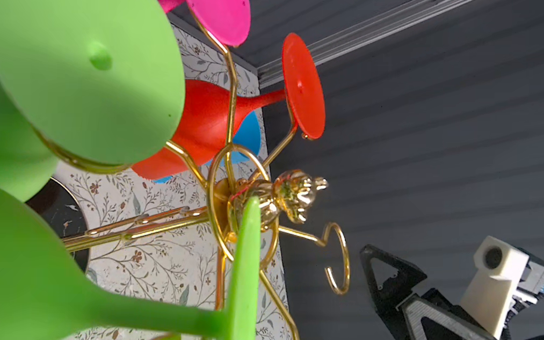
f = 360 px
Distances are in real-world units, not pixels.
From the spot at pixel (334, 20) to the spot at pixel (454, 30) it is twenty-three centimetres.
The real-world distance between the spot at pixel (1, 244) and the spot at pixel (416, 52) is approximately eighty-four centimetres.
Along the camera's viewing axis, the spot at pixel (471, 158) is seventy-four centimetres out.
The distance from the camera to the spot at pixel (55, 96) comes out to ten centimetres.
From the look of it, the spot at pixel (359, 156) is eighty-four centimetres from the camera.
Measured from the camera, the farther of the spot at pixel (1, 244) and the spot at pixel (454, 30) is the spot at pixel (454, 30).
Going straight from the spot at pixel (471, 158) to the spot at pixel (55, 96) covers seventy-seven centimetres.
